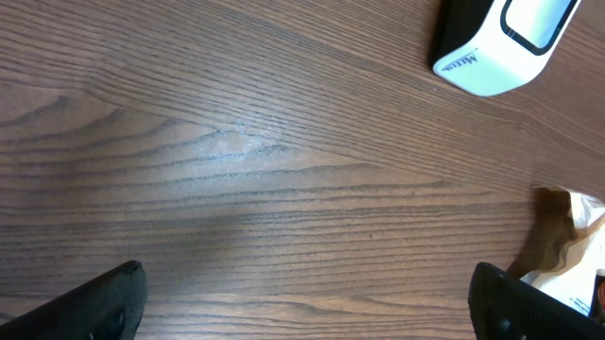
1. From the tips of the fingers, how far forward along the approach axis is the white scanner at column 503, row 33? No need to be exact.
21cm along the approach axis.
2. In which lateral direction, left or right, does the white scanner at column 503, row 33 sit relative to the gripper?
Right!
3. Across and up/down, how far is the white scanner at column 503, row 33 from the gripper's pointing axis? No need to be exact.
Shift 17cm to the right and 6cm up.
